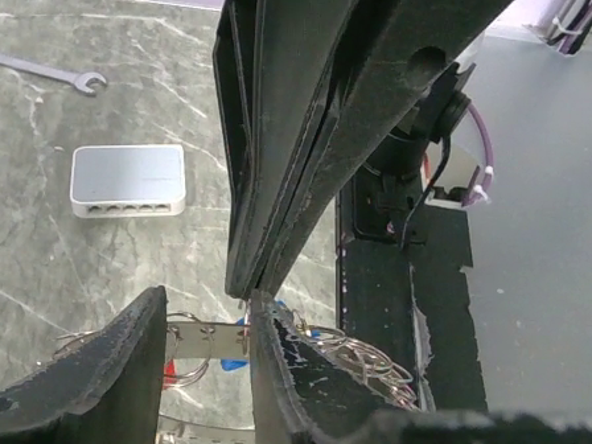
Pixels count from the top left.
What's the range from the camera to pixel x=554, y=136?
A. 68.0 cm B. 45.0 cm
A
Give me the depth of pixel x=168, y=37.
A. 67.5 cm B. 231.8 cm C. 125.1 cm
A
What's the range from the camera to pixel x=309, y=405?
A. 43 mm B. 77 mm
B
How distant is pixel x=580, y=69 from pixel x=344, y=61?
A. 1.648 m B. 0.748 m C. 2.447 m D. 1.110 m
B
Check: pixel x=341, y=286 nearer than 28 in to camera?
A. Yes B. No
A
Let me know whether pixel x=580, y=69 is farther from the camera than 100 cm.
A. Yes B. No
B
